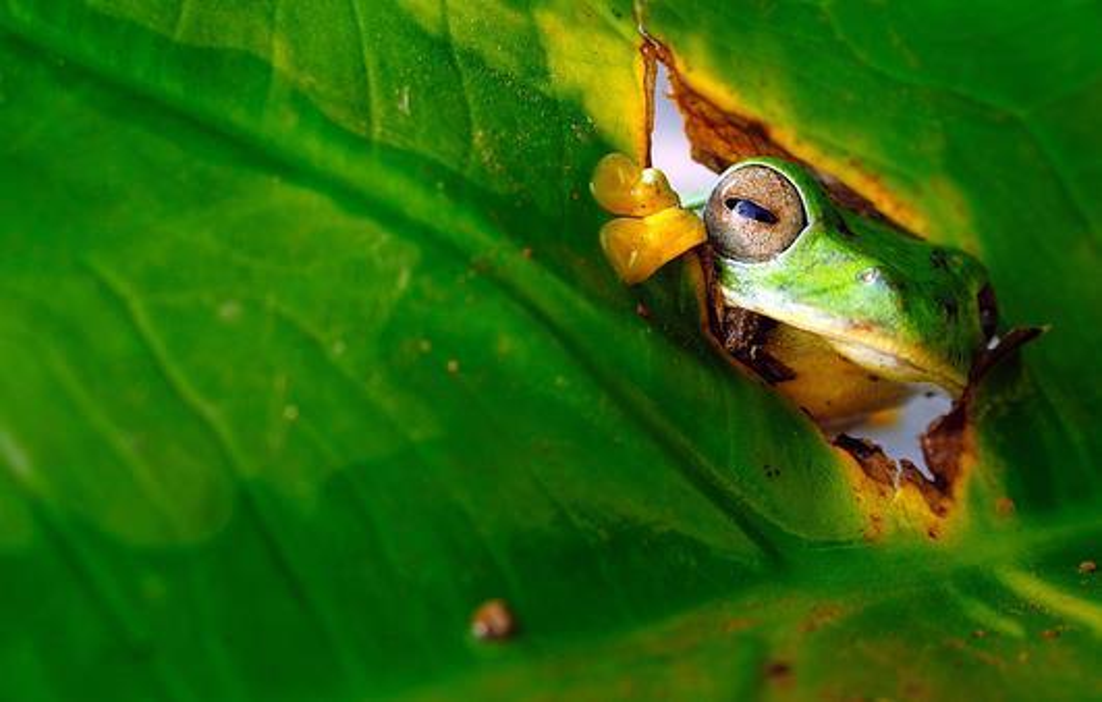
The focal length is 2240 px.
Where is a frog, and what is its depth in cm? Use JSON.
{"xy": [808, 283], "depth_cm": 14.9}
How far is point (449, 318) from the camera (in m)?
0.12
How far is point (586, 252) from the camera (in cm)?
13.1
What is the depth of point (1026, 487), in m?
0.14
